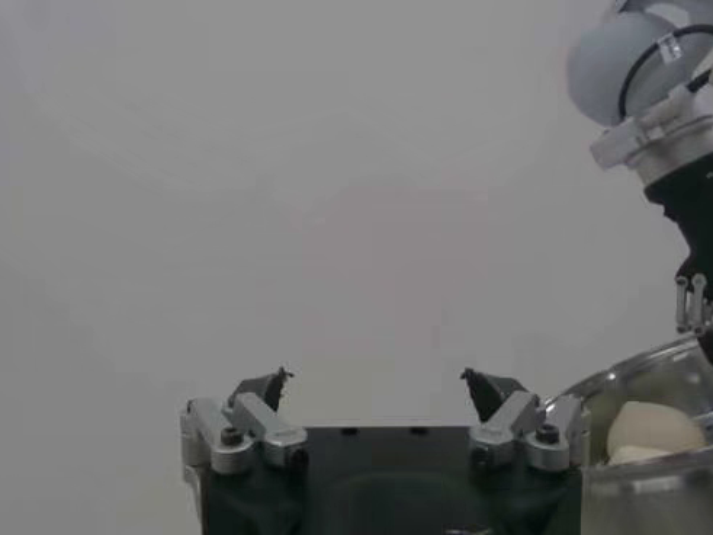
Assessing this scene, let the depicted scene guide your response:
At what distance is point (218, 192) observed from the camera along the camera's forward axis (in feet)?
2.11

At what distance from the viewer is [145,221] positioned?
2.061 ft

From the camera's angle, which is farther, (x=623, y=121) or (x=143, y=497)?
(x=143, y=497)

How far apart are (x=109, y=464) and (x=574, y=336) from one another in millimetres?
628

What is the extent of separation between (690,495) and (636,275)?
515 mm

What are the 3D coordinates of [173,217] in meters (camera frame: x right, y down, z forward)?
(-0.244, -0.067, 0.633)

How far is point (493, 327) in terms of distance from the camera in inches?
25.45

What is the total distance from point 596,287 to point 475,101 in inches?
12.51

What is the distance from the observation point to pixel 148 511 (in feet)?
1.91

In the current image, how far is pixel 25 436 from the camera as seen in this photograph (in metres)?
0.58

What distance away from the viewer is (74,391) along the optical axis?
593 millimetres

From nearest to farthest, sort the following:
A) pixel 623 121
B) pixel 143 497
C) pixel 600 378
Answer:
pixel 623 121 → pixel 600 378 → pixel 143 497

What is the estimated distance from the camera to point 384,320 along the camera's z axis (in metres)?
0.64

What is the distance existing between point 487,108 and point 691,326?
16.87 inches

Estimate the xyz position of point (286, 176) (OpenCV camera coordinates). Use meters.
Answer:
(-0.096, -0.125, 0.658)

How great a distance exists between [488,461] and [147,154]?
2.064 feet

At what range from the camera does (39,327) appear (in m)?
0.60

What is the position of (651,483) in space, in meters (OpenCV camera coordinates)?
(0.149, 0.109, 0.240)

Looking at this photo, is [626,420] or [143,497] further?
[143,497]

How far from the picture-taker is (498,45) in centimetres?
72.8

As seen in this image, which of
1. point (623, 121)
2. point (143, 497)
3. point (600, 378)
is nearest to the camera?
point (623, 121)

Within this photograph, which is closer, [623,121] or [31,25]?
[623,121]

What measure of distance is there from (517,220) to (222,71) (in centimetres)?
46.7
